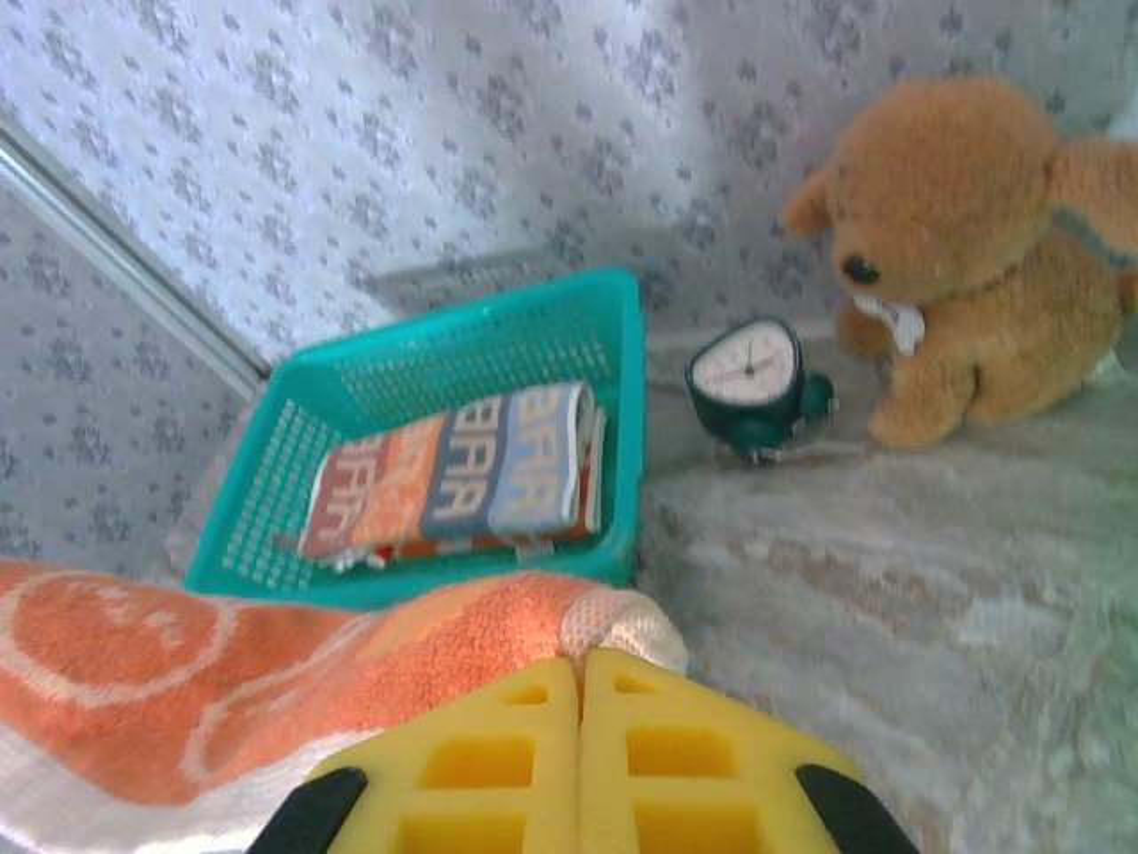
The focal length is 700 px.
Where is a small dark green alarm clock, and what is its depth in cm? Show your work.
Location: (756, 399)
Endpoints: (718, 338), (797, 446)
Span in the image = √((797 − 718)² + (446 − 338)²) = 134 px
Actual span ≈ 9.9 cm
Depth = focal length × actual span / span in the image = 700 × 9.9 / 134 = 51.7 cm
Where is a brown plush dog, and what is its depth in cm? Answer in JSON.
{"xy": [943, 187], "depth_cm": 34.1}
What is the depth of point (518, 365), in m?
0.61
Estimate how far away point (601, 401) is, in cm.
60.0
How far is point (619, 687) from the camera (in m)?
0.08
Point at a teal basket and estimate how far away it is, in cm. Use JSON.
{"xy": [575, 328], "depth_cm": 57.7}
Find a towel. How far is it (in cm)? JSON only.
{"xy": [109, 676], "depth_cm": 13.9}
